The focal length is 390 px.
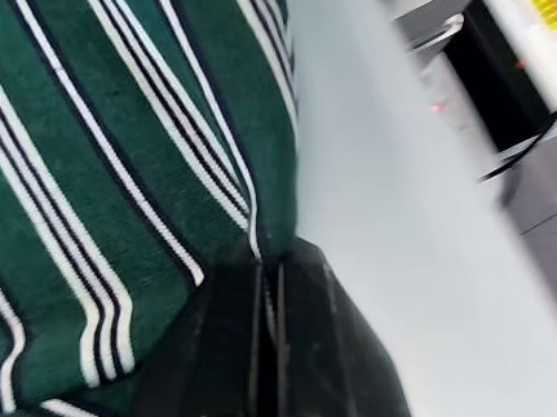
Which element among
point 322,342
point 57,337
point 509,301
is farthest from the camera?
point 509,301

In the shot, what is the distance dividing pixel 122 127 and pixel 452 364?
0.120 metres

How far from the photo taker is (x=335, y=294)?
0.069 metres

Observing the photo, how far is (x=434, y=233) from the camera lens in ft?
0.421

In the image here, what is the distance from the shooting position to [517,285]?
0.424 feet

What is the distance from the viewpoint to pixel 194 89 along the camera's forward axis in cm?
10.0

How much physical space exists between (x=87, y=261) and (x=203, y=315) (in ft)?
0.149

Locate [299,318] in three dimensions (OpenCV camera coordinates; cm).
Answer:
(0.3, 1.8, 6.5)

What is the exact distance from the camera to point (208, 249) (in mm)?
98

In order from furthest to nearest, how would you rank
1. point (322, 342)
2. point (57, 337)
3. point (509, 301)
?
point (509, 301)
point (57, 337)
point (322, 342)

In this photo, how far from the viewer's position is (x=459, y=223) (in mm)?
130

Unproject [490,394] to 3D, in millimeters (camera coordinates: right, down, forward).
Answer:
(66, 58, 127)

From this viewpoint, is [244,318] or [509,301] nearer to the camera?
[244,318]

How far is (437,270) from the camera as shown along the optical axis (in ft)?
0.420

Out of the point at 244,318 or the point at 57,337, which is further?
the point at 57,337

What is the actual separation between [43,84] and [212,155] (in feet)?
0.160

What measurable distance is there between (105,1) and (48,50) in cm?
2.0

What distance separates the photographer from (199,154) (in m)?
0.100

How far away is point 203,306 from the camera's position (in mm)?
68

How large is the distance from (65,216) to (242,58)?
0.061 metres

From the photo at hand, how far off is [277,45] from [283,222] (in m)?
0.052

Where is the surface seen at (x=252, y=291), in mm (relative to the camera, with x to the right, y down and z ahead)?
(-5, 15, 71)

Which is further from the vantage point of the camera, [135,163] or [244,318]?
[135,163]
